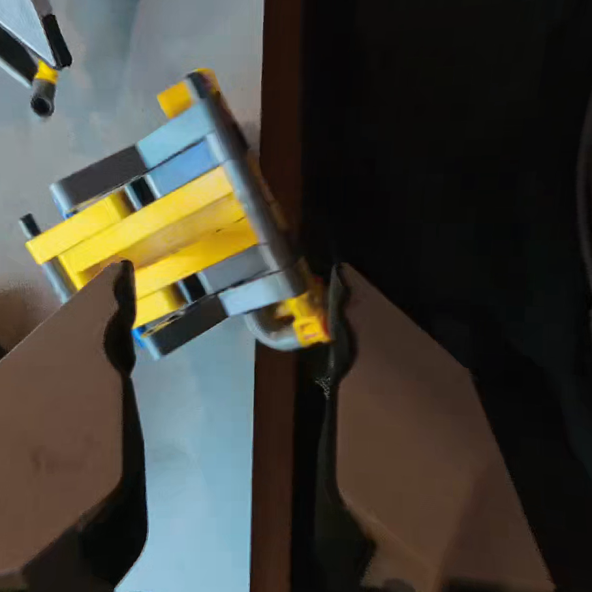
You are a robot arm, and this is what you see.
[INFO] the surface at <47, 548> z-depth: 6 cm
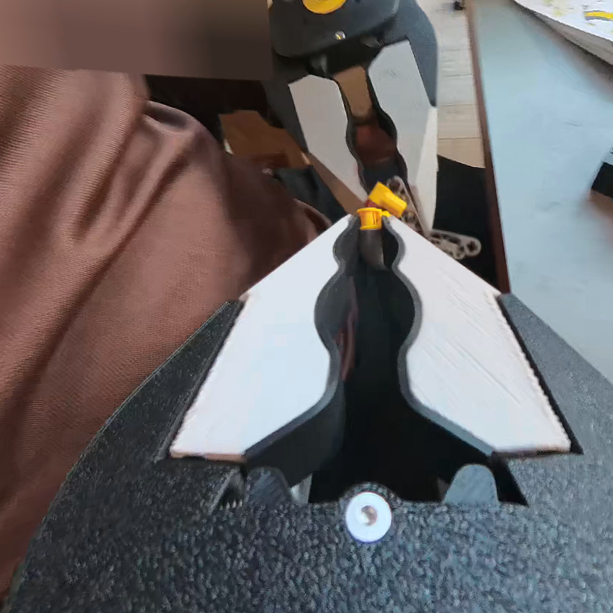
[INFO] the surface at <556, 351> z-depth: 8 cm
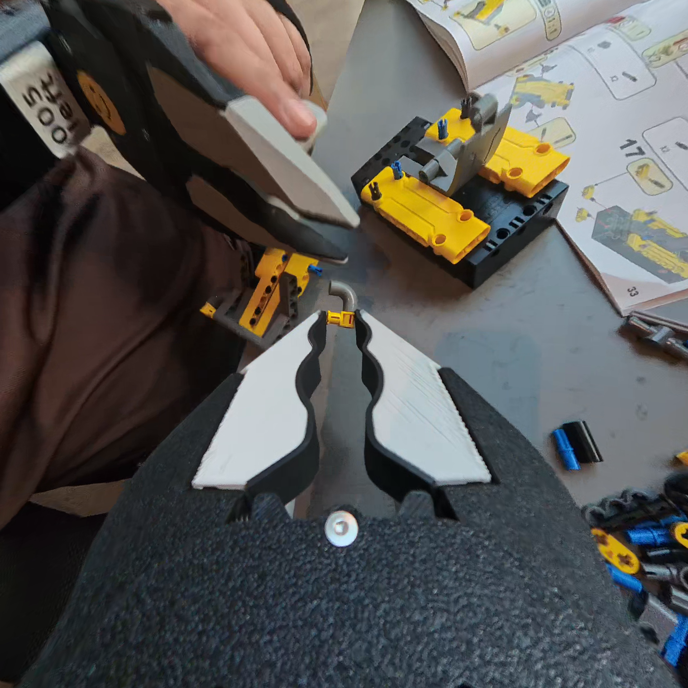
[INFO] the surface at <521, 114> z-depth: 17 cm
